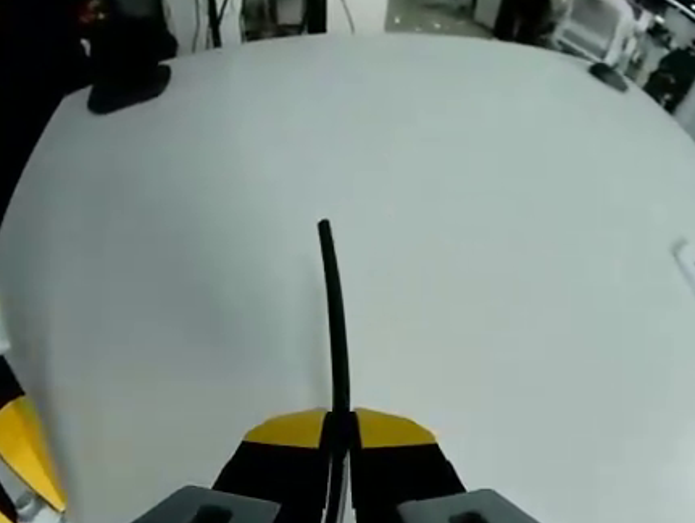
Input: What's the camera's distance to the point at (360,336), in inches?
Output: 6.2 in.
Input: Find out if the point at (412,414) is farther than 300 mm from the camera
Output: No.
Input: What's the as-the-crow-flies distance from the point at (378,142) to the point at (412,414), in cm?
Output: 18.9 cm.
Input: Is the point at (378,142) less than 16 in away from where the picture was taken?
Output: Yes.
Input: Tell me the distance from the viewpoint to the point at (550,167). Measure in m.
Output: 0.255 m.
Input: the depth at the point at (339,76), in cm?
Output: 30.9 cm.
